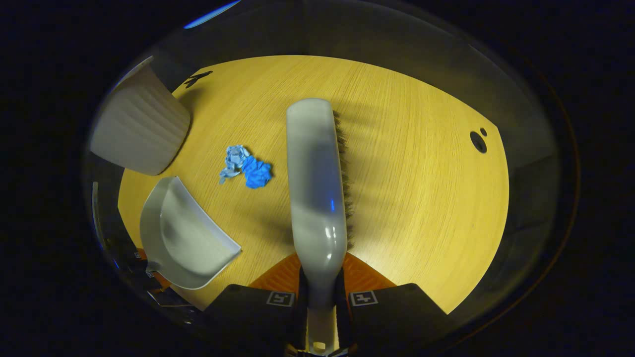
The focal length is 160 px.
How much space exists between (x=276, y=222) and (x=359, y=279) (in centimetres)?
12.6

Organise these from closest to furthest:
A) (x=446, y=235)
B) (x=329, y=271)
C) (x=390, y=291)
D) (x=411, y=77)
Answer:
(x=390, y=291), (x=329, y=271), (x=446, y=235), (x=411, y=77)

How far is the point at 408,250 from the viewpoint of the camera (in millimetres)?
161

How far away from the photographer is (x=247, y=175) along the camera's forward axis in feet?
0.594

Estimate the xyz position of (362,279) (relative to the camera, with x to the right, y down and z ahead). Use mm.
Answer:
(30, 76, 87)

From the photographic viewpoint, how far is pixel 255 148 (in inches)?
8.08

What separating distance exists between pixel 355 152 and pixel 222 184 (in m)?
0.191

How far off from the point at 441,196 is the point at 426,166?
5.2cm

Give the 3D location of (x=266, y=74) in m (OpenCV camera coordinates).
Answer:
(-0.111, -0.263, 0.249)

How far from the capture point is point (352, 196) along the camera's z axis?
0.183 metres

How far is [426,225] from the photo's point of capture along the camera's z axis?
0.545 ft

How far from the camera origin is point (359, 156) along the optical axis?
0.193m

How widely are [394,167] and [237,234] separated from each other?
0.750 ft

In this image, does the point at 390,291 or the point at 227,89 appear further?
the point at 227,89

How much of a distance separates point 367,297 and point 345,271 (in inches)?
1.59

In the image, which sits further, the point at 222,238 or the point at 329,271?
the point at 222,238

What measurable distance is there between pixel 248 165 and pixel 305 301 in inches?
6.72

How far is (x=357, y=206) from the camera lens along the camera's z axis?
180 millimetres

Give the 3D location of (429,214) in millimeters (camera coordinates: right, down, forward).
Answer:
(148, 49, 169)

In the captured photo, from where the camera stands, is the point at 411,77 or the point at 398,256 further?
the point at 411,77

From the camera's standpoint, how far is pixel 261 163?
0.180 meters

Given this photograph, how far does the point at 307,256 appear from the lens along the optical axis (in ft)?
0.337

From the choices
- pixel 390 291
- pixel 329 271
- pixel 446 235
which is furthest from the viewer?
pixel 446 235
